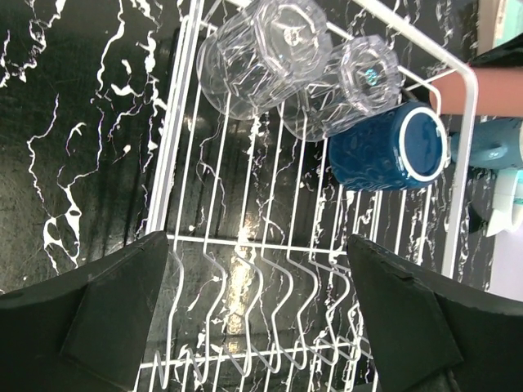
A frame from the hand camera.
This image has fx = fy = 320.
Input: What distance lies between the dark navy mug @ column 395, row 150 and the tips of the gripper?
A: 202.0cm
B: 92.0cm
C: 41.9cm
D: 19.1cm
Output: D
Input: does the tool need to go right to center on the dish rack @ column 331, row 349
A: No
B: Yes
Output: B
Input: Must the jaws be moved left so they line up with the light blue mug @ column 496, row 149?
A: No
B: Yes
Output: A
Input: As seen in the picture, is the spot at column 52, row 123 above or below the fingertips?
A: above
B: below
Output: A
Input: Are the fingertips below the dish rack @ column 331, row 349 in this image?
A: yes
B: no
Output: B
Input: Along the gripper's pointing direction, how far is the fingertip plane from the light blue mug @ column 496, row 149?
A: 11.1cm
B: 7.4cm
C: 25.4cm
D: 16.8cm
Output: C
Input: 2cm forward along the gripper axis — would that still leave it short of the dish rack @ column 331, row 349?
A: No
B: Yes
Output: B
